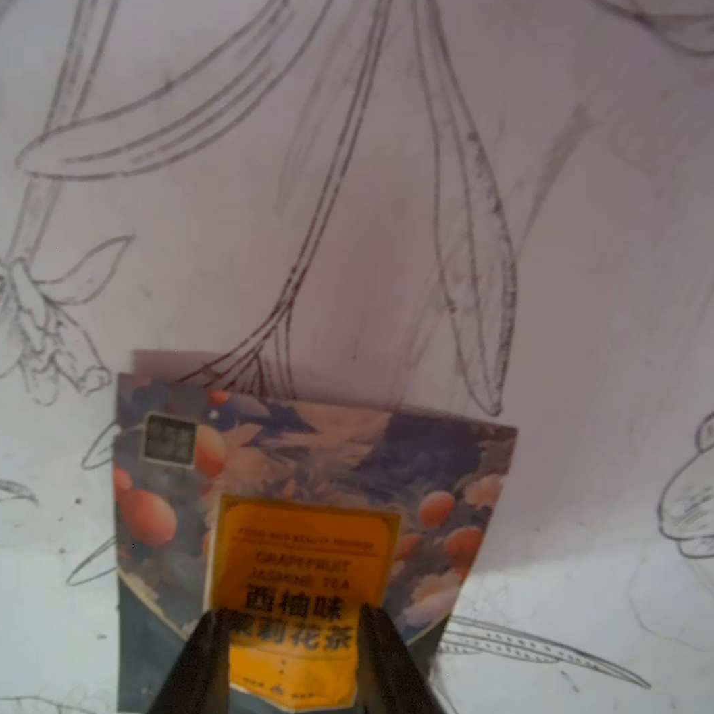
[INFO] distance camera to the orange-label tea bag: 8.9 cm
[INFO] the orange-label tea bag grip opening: 3.1 cm
